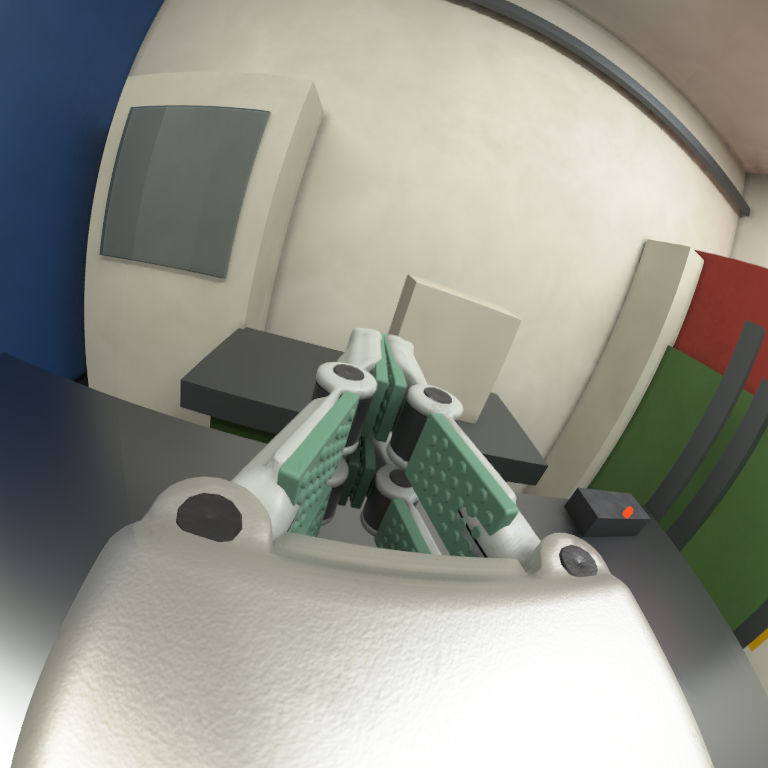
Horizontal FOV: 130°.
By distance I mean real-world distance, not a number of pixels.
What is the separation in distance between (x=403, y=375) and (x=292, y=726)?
8.9cm

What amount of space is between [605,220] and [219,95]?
5.883 feet

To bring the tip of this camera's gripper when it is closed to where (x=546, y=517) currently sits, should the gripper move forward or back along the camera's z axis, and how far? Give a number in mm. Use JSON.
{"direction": "forward", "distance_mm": 487}

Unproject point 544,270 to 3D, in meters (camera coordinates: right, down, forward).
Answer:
(0.773, -0.546, 1.440)

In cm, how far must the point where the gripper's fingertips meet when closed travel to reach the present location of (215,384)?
75.6

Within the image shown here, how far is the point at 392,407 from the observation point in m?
0.095

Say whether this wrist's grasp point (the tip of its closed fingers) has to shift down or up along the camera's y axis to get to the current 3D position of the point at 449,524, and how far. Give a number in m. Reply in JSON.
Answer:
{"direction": "down", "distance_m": 0.022}

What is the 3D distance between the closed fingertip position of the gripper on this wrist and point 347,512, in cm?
41.6

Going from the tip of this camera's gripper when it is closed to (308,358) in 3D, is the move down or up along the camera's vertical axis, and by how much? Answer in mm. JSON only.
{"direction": "up", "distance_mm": 91}

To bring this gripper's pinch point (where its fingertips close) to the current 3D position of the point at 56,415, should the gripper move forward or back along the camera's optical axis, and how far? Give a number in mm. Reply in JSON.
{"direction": "forward", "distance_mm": 276}

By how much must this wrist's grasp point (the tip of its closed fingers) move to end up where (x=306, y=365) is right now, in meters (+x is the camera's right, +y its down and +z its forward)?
(-0.233, -0.066, 0.898)

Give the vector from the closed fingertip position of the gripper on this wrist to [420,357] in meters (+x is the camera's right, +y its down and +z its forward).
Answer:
(0.106, -0.080, 0.784)

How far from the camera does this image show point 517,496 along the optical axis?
0.660 metres

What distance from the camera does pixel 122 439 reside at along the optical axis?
442 millimetres

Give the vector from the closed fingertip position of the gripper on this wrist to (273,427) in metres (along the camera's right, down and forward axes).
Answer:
(-0.265, 0.098, 0.668)

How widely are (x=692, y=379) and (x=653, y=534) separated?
92.0cm

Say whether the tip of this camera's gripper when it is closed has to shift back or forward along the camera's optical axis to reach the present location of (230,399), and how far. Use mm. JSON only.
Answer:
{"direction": "forward", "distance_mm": 629}

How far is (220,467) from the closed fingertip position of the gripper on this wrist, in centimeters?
45.6

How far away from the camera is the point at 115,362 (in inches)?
45.07

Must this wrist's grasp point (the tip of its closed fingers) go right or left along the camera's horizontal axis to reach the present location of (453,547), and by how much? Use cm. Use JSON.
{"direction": "right", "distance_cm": 2.2}
